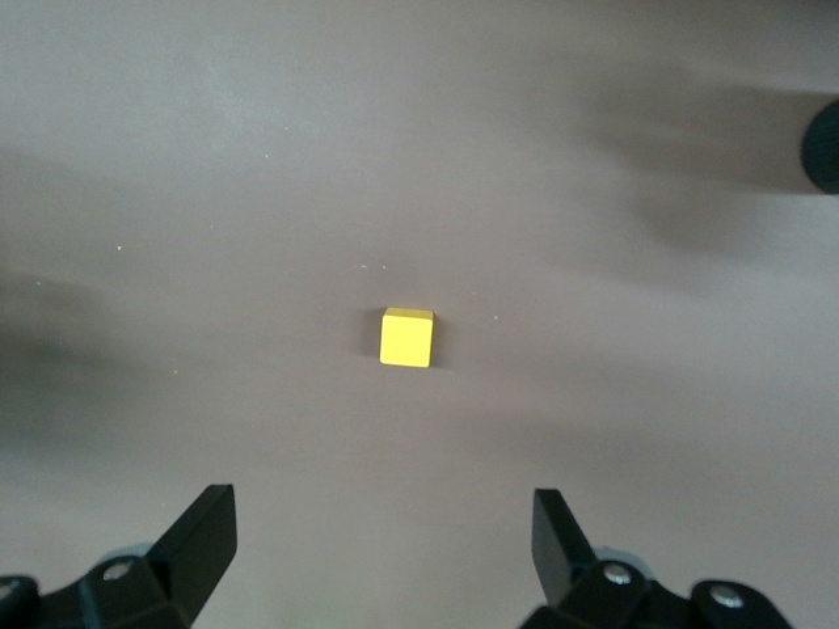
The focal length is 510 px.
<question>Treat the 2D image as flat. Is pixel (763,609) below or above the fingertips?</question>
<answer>below</answer>
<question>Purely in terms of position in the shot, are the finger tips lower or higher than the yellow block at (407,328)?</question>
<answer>lower</answer>
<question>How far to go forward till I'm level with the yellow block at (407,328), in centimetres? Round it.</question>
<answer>34</answer>
